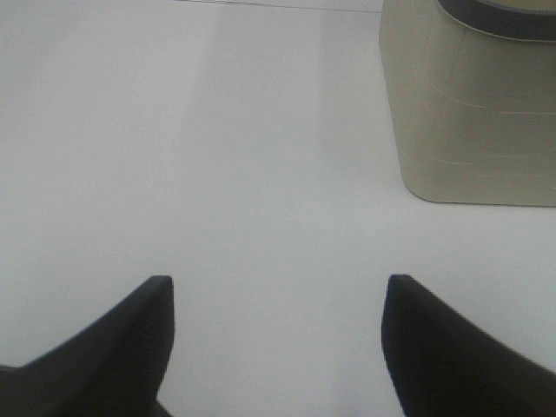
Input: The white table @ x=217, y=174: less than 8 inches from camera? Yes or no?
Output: no
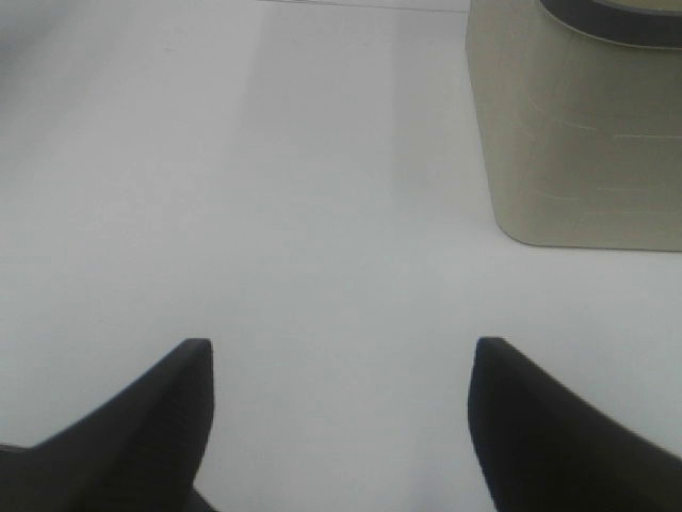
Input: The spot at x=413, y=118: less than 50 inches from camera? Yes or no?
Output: yes
